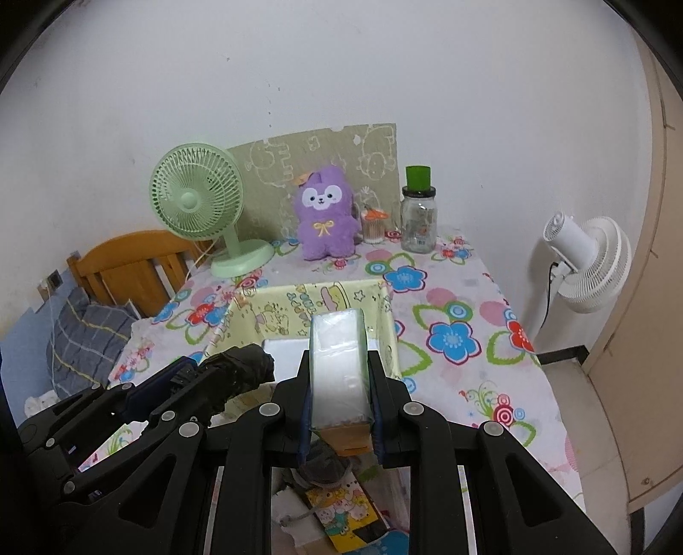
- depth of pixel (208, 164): 40.5 centimetres.
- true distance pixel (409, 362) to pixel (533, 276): 69.7 centimetres.
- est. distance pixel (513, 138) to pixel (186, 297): 90.8 centimetres.
